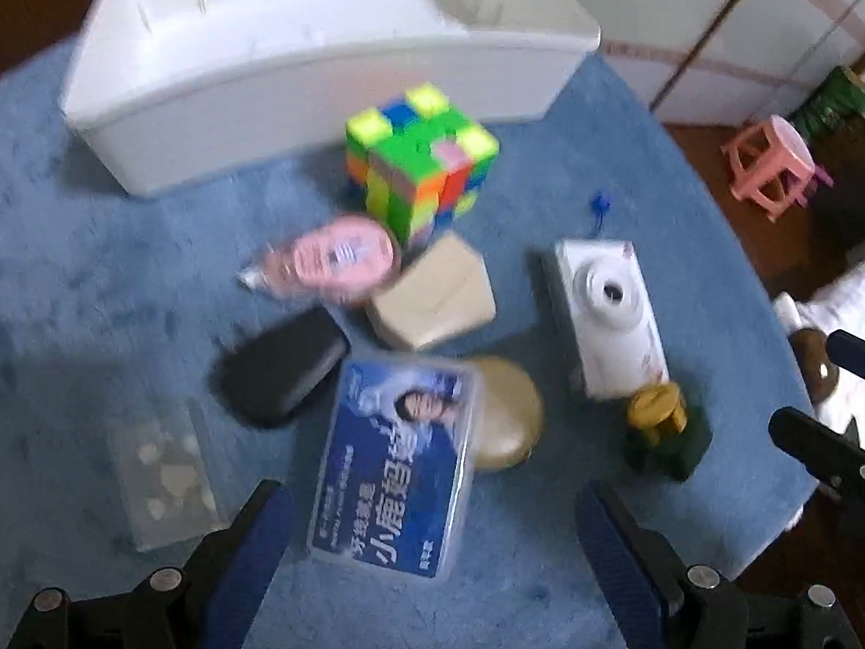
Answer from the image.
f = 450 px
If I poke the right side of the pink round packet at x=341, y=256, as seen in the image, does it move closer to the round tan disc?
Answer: no
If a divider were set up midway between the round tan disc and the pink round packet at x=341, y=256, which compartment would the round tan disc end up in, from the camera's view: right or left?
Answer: right
